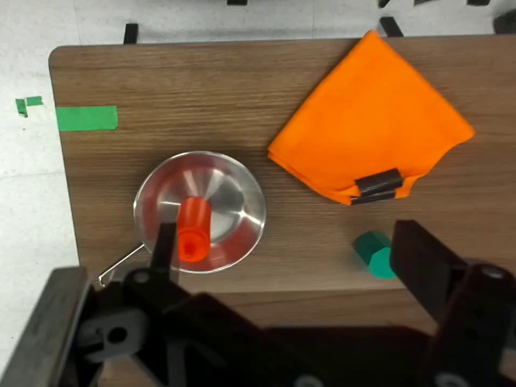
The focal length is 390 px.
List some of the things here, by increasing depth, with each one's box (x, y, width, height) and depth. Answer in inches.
1. orange cylinder: [177, 197, 34, 65]; 14.8 in
2. orange cloth: [269, 31, 205, 174]; 15.0 in
3. green tape: [56, 106, 62, 26]; 15.5 in
4. black binder clip: [350, 169, 53, 36]; 15.6 in

